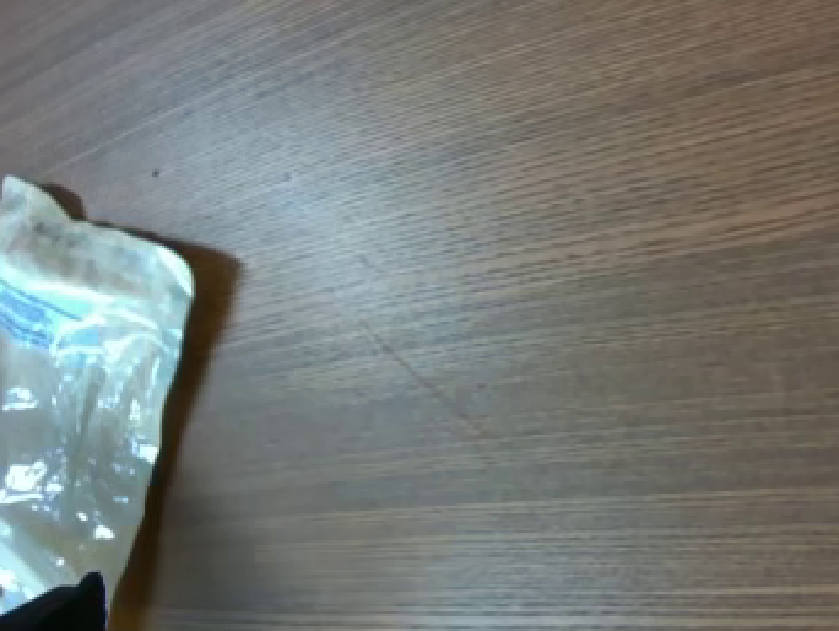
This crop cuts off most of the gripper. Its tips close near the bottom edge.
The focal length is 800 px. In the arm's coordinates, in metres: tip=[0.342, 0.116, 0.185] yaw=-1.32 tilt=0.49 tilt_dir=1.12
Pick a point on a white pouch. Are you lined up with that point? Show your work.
White pouch: at (25, 497)
Going straight down, the gripper lands at: (701, 376)
Offset right in the image: about -0.321 m
Offset up in the image: about -0.079 m
Image right, in the arm's axes = (cos(yaw), sin(yaw)) = (cos(-1.32), sin(-1.32)) = (0.248, -0.969)
Image up, in the arm's axes = (-sin(yaw), cos(yaw)) = (0.969, 0.248)
Move = offset right * image right + offset up * image up = -0.321 * (0.248, -0.969) + (-0.079) * (0.969, 0.248) = (-0.156, 0.291) m
New position = tip + move = (0.342, 0.116) + (-0.156, 0.291) = (0.186, 0.407) m
Distance to move = sqrt((-0.156)^2 + 0.291^2) = 0.330 m
Lined up (within 0.02 m)? 0.330 >= 0.02, so no
